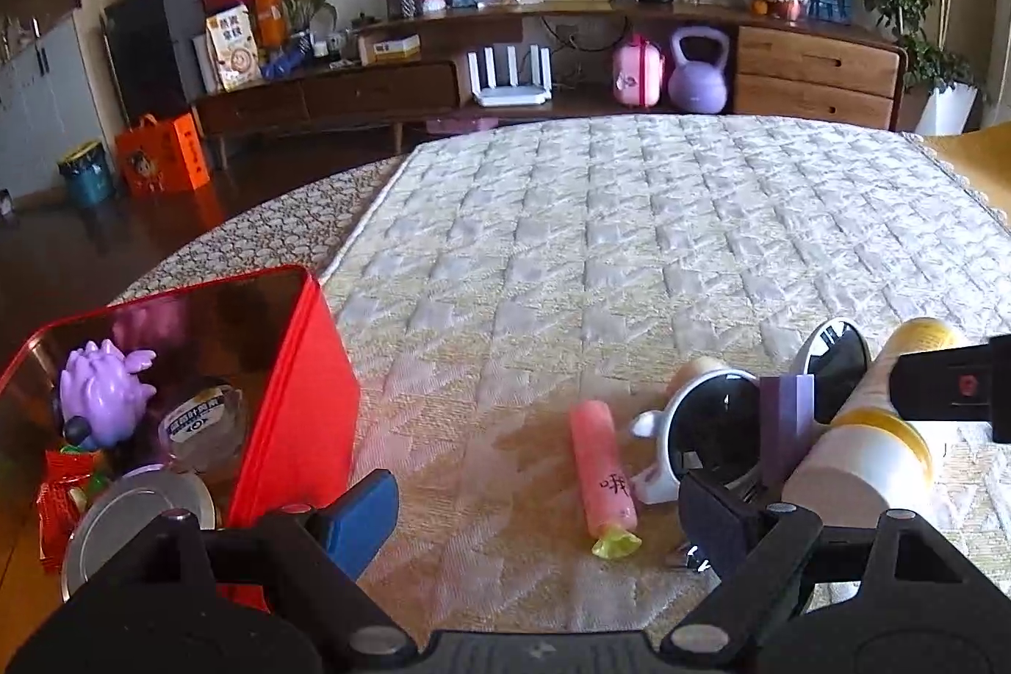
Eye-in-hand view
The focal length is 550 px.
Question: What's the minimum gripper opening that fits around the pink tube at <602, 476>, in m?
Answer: 0.015 meters

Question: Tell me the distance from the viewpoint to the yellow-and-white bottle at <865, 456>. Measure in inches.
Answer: 5.4 inches

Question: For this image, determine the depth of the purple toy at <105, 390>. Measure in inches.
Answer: 7.3 inches

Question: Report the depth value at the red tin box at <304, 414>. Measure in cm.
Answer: 16.6 centimeters

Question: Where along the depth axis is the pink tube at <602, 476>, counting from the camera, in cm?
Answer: 17.7 centimeters

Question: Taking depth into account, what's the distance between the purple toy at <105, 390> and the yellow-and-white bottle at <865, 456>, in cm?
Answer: 28.9 centimeters

